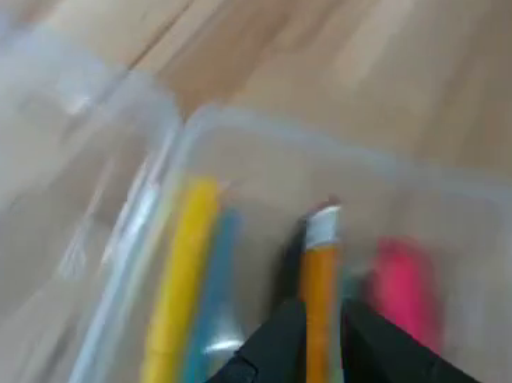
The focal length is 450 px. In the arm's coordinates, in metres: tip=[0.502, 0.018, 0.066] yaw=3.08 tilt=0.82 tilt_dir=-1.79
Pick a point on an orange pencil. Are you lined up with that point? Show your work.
Orange pencil: pixel (318, 291)
Going straight down, the gripper lands at: (286, 372)
Offset right in the image ≈ 0.008 m
Offset up in the image ≈ 0.024 m
Image right, in the arm's axes = (cos(yaw), sin(yaw)) = (cos(3.08), sin(3.08)) = (-0.998, 0.062)
Image up, in the arm's axes = (-sin(yaw), cos(yaw)) = (-0.062, -0.998)
Move = offset right × image right + offset up × image up = 0.008 × (-0.998, 0.062) + 0.024 × (-0.062, -0.998) = (-0.009, -0.023) m
New position = tip + move = (0.502, 0.018) + (-0.009, -0.023) = (0.493, -0.005) m
Distance to move = √((-0.009)² + (-0.023)²) = 0.025 m
Lined up (within 0.02 m)? 0.025 ≥ 0.02, so no
